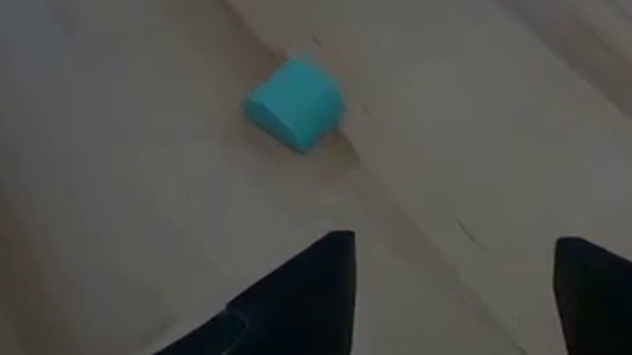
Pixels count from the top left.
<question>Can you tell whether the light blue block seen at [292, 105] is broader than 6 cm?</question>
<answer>No.</answer>
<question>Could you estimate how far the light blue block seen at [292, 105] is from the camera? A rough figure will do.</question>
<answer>Approximately 25 cm.</answer>
